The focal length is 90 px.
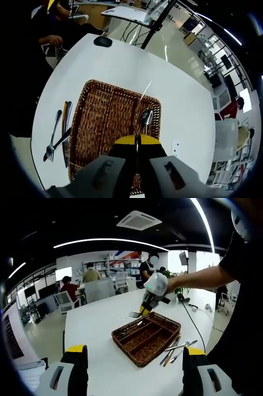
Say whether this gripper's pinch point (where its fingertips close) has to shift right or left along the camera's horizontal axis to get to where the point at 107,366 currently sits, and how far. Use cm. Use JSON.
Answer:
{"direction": "left", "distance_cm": 12.9}

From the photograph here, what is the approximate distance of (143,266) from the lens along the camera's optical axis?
5.483ft

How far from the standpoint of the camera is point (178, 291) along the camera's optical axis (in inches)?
33.95

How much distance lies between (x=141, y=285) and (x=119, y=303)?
43.17 inches

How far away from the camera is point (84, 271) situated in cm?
417.9

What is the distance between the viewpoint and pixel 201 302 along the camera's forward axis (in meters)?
0.89

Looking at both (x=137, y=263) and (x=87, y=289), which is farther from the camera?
(x=137, y=263)

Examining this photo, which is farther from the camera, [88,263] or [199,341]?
[88,263]

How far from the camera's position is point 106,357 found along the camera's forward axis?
348 millimetres

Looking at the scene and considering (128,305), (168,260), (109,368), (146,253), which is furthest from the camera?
(146,253)

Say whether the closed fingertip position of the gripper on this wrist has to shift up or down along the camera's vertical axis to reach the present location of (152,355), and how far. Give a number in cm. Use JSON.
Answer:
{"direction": "down", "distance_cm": 15.9}

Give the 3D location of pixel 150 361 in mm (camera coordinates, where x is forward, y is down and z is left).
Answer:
(323, 248, -60)

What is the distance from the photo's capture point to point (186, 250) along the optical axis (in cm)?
405.0

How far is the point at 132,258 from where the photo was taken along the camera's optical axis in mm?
5415

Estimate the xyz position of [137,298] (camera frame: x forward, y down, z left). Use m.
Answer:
(1.089, -0.094, -0.016)

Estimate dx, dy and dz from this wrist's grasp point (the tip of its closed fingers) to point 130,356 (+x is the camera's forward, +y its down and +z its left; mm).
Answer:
(203, 167, 22)

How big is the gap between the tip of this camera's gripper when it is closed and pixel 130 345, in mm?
341

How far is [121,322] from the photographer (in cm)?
62.1

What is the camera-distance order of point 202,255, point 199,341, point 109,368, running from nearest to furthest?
point 109,368
point 199,341
point 202,255

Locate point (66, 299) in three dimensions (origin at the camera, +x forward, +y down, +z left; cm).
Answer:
(152.0, -13.6, 162.0)

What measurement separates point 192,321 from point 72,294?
222.9cm

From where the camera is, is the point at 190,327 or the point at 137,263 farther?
the point at 137,263

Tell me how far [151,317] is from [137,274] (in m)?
5.56

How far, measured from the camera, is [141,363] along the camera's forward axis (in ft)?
0.96

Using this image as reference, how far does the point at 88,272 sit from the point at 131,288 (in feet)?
5.56

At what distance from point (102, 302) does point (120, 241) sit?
4.90 metres

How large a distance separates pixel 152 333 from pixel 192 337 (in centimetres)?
26.3
